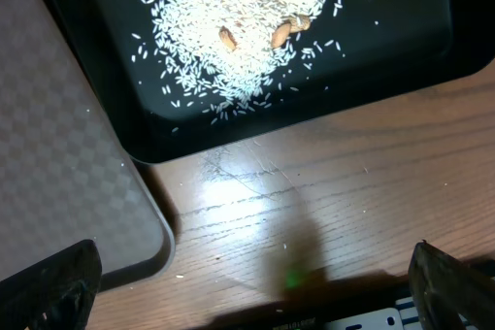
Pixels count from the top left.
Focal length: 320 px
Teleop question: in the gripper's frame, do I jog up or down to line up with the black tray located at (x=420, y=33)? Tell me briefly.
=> It's up in the gripper's frame.
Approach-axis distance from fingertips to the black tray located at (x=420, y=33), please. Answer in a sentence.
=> Along the tool axis, the black tray located at (x=420, y=33) sits beyond the tool tip by 183 mm.
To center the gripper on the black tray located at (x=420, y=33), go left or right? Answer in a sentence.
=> To reach the black tray located at (x=420, y=33), the hand has to go right.
